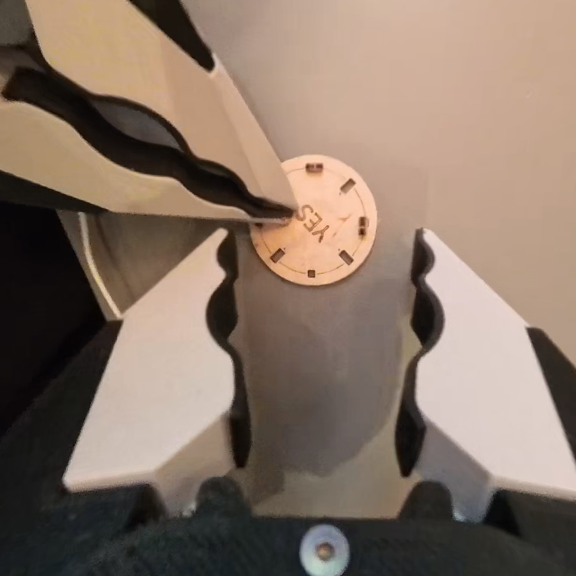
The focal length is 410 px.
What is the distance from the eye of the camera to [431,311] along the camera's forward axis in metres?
0.097

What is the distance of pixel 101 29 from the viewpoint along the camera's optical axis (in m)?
0.100

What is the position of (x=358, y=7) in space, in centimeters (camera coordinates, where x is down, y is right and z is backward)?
(-10.8, 2.8, -15.1)

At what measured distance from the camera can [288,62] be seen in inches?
6.33

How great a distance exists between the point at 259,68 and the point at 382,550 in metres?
0.166

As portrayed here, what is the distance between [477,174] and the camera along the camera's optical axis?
15.4cm

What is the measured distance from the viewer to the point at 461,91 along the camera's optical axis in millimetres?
150

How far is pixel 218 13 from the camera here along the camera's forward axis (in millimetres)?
163

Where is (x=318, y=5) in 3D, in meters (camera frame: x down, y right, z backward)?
(-0.110, 0.013, -0.154)

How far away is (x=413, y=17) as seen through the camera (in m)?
0.148

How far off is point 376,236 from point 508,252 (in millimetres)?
53

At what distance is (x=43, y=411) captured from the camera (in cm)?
7.7

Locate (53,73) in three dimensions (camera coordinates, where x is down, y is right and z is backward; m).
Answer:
(-0.053, -0.056, -0.106)

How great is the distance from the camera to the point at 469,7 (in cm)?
14.3
